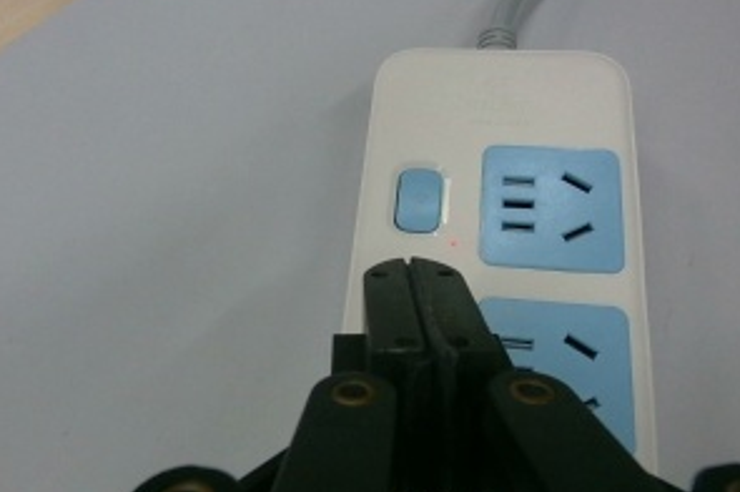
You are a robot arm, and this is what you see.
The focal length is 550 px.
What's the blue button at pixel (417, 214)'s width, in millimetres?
I'd estimate 11 mm.

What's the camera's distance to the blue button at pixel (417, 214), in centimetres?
The depth is 14.2 cm.

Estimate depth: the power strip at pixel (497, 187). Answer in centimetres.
The camera is 14.1 cm from the power strip at pixel (497, 187).

